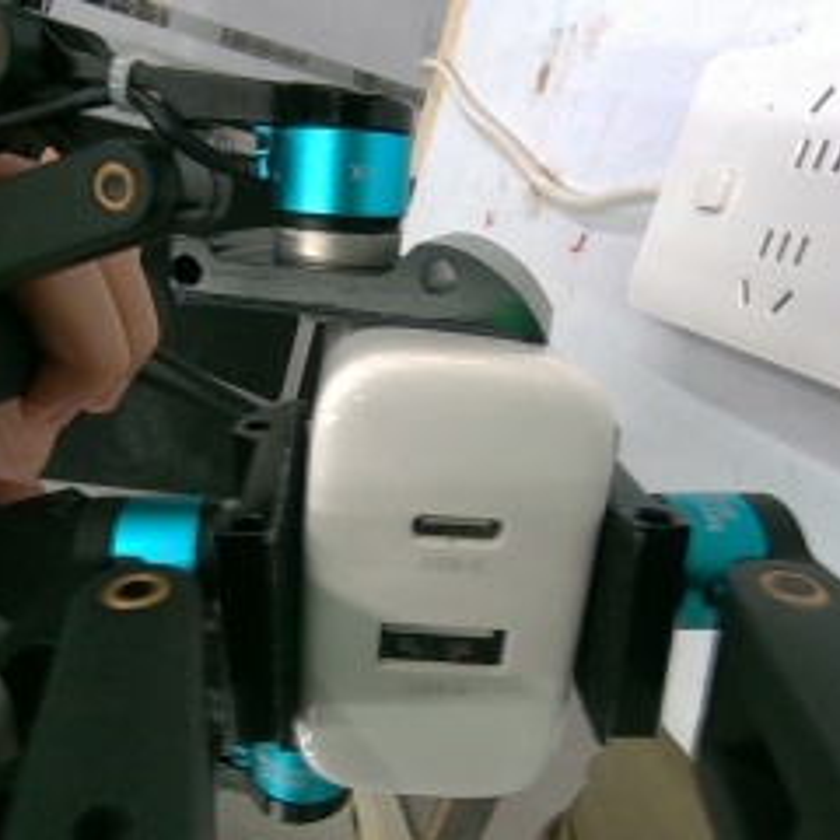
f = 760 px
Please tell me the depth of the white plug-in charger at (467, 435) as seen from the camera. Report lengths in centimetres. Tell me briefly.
From the lens, the white plug-in charger at (467, 435) is about 6.1 cm away.
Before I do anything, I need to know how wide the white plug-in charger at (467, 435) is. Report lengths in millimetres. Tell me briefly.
The real width of the white plug-in charger at (467, 435) is roughly 28 mm.
